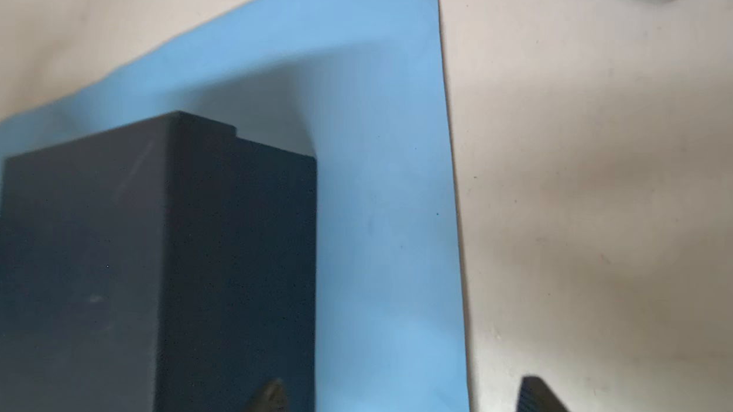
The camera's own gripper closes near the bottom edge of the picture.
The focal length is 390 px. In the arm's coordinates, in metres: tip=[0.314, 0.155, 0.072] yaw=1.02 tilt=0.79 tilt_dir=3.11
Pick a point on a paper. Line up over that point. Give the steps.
Paper: pixel (314, 69)
Going straight down, the gripper lands at: (472, 348)
Gap right in the picture ~ -0.079 m
Gap up in the picture ~ 0.123 m
Picture right, in the arm's axes = (cos(yaw), sin(yaw)) = (cos(1.02), sin(1.02)) = (0.523, 0.852)
Picture up, in the arm's axes = (-sin(yaw), cos(yaw)) = (-0.852, 0.523)
Move = gap right * picture right + gap up * picture up = -0.079 * (0.523, 0.852) + 0.123 * (-0.852, 0.523) = (-0.146, -0.003) m
Goal = tip + move = (0.314, 0.155) + (-0.146, -0.003) = (0.168, 0.152) m
Length of the move = sqrt((-0.146)**2 + (-0.003)**2) = 0.146 m
Lined up before moving (within 0.02 m)? 0.146 >= 0.02, so no
